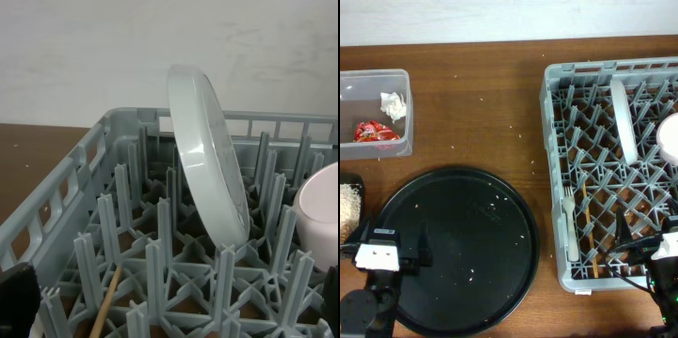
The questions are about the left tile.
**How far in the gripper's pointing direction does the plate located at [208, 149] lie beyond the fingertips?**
0.101 m.

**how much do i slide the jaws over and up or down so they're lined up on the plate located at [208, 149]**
0.015 m right, 0.005 m up.

